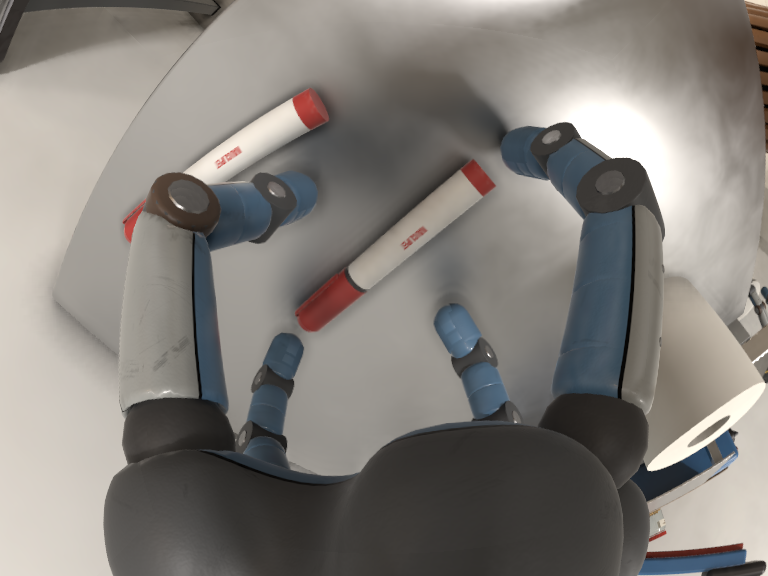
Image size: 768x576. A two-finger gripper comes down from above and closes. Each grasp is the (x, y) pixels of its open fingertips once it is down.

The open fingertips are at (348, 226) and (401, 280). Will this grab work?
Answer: Yes

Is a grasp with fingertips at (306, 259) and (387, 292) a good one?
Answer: Yes

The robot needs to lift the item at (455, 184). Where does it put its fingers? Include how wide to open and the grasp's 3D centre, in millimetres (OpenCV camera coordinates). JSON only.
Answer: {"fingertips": [[356, 227], [406, 270]], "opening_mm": 38, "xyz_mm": [-1, -20, 179]}

